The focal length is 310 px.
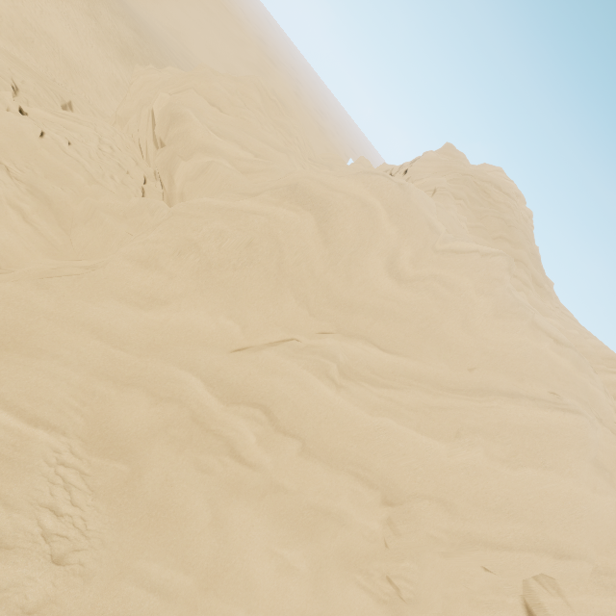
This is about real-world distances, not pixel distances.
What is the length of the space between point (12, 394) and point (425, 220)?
9.76 m

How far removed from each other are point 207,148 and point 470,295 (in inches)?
419

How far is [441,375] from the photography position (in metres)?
8.47

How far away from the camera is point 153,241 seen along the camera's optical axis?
6.97 m

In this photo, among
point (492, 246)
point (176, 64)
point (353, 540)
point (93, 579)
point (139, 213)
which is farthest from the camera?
point (176, 64)

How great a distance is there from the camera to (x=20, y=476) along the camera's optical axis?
5.14 m

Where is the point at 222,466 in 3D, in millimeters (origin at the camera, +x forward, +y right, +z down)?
(6465, -1788, 3323)

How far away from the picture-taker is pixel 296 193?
725cm

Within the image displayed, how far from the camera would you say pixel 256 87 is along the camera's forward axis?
15047 millimetres

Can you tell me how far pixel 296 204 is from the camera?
728 centimetres

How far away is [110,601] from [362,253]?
8.37m

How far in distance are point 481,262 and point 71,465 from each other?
10489 mm

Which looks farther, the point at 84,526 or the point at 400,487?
the point at 400,487

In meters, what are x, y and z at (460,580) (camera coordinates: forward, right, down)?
(8.44, 4.18, 7.48)

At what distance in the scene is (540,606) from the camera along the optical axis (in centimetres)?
800

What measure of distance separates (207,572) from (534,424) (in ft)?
26.2

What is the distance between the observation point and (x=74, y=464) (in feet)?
18.5

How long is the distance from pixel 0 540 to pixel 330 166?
654 inches

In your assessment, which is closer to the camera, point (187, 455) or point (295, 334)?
point (187, 455)

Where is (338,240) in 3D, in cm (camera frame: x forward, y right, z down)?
(767, 76, -169)

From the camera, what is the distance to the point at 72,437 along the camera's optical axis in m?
5.85

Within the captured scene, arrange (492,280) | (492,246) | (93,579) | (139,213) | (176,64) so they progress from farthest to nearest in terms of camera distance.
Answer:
1. (176,64)
2. (492,246)
3. (139,213)
4. (492,280)
5. (93,579)

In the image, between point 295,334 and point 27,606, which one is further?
point 295,334
